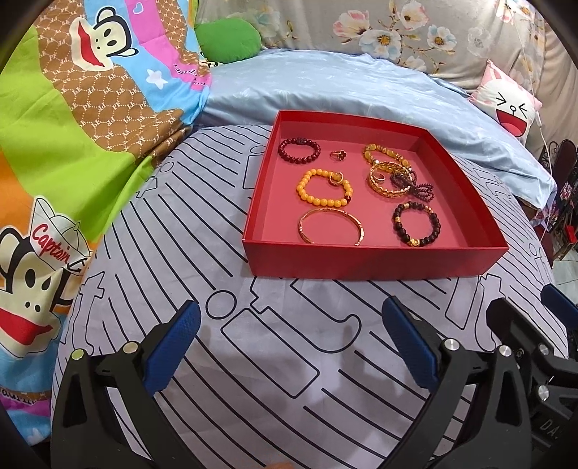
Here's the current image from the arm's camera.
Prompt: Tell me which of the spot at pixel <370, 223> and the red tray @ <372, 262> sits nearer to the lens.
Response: The red tray @ <372, 262>.

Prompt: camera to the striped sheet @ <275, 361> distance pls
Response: 13.9 centimeters.

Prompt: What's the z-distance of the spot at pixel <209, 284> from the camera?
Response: 17.6 centimeters.

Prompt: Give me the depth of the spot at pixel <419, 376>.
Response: 6.3 centimeters.

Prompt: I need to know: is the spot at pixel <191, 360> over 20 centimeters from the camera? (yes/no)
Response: No.

